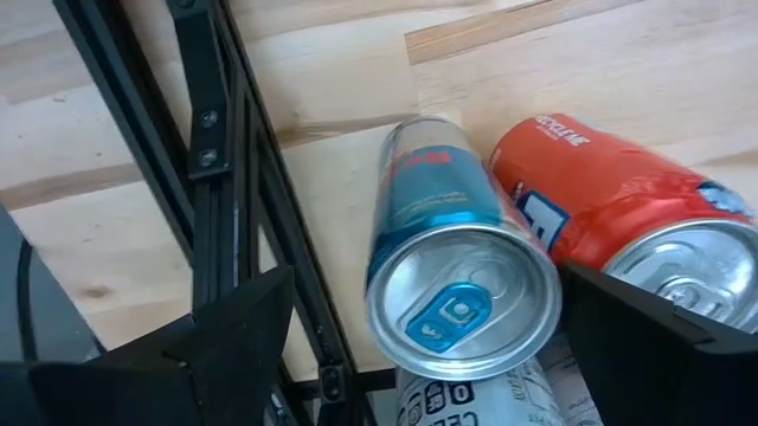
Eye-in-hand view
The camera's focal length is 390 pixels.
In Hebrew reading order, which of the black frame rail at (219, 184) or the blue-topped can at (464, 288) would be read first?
the blue-topped can
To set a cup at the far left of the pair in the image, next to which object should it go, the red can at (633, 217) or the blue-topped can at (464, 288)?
the blue-topped can
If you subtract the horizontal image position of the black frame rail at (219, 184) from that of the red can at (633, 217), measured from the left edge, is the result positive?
yes
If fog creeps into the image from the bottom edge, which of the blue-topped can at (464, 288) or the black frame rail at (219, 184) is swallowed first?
the blue-topped can
